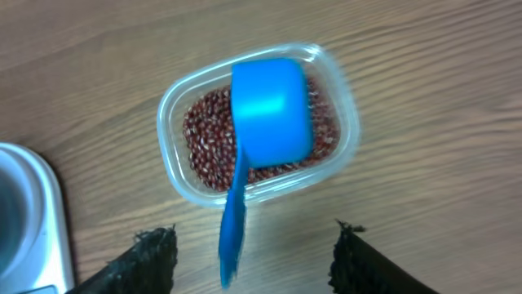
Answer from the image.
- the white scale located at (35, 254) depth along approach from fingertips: 122 mm
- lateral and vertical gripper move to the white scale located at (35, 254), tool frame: 226 mm to the left, 138 mm down
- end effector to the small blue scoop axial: 102 mm
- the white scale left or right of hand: left
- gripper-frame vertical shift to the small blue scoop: 17 mm up
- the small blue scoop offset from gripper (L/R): 8 mm to the right
